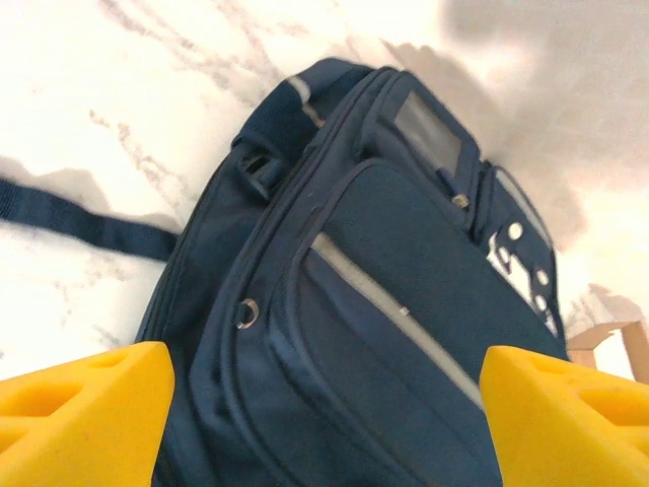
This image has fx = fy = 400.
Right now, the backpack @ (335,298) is 99 mm from the gripper tips.
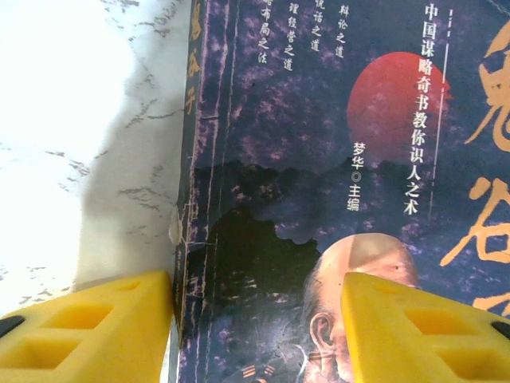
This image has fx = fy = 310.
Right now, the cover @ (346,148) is 50 mm from the gripper tips.
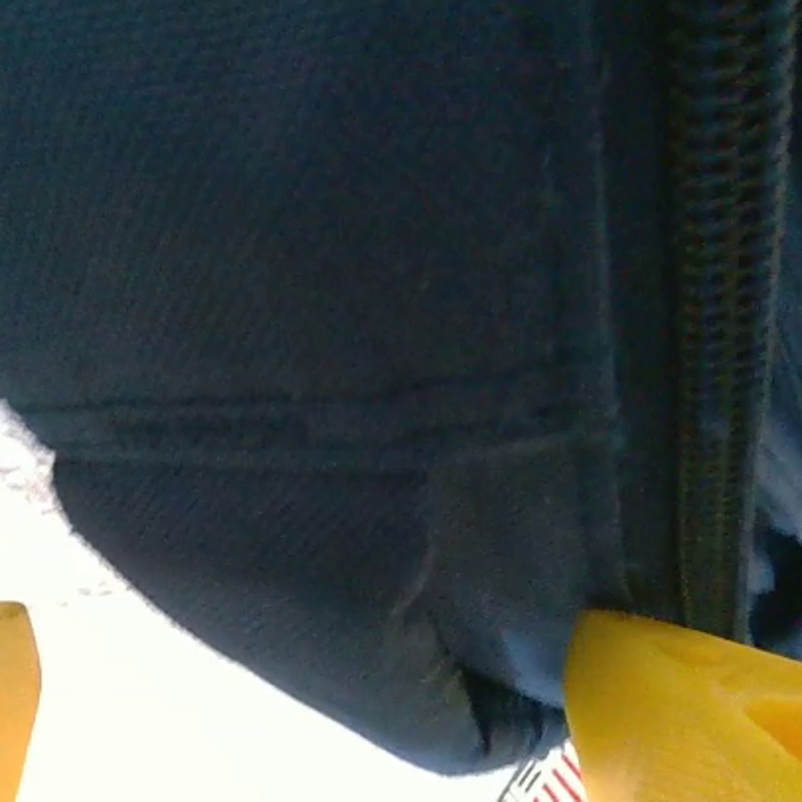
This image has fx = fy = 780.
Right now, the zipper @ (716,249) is 63 mm from the gripper tips.
